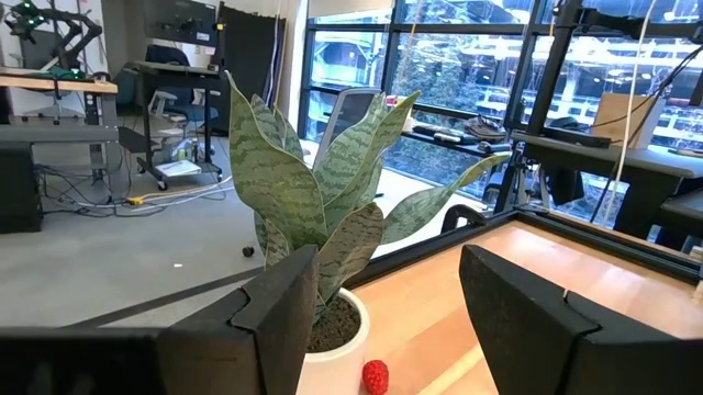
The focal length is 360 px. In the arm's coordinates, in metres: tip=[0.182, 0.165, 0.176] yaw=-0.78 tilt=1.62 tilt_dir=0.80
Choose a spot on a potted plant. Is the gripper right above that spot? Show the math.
Potted plant: pixel (319, 209)
Going straight down, the gripper lands: below the picture
Gap right in the picture ≈ -0.028 m
Gap up in the picture ≈ 0.091 m
Picture right, in the arm's axes = (cos(yaw), sin(yaw)) = (cos(-0.78), sin(-0.78)) = (0.711, -0.703)
Picture up, in the arm's axes = (-sin(yaw), cos(yaw)) = (0.703, 0.711)
Move = gap right × picture right + gap up × picture up = -0.028 × (0.711, -0.703) + 0.091 × (0.703, 0.711) = (0.044, 0.084) m
Goal = tip + move = (0.182, 0.165) + (0.044, 0.084) = (0.226, 0.249) m
Distance to move = √(0.044² + 0.084²) = 0.095 m
Lined up (within 0.02 m)? 0.095 ≥ 0.02, so no
